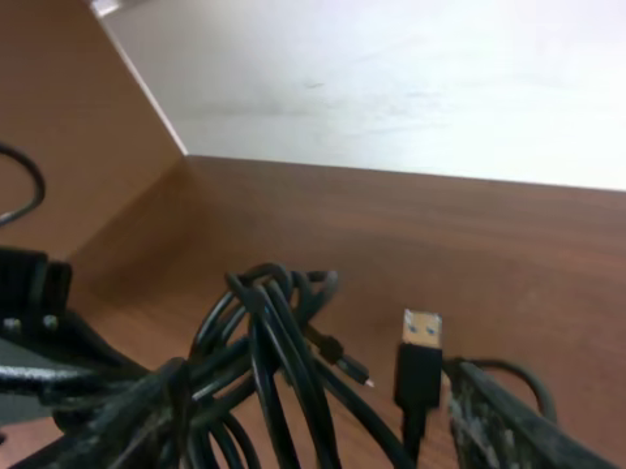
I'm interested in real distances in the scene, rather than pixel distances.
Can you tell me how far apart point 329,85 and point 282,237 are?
0.264 meters

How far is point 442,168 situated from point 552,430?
654mm

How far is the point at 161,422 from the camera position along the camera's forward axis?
7.4 centimetres

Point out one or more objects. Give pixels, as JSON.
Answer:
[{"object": "USB plug", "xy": [417, 351]}]

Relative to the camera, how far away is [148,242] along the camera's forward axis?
0.870 meters

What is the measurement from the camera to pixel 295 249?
0.685m

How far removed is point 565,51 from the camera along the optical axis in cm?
46.4

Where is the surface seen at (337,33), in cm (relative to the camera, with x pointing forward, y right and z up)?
(61.4, 3.6, 29.4)

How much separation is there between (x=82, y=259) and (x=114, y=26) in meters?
0.505

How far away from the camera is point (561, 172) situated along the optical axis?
568 millimetres

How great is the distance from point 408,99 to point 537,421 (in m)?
0.614

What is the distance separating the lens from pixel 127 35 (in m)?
0.910

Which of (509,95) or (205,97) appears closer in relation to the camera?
(509,95)

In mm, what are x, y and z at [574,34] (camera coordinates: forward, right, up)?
(447, 284, 218)

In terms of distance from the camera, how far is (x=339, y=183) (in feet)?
2.552

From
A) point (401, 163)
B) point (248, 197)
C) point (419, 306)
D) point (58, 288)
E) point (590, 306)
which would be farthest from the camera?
point (248, 197)

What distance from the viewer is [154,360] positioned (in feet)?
2.024

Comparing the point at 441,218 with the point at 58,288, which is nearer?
the point at 58,288
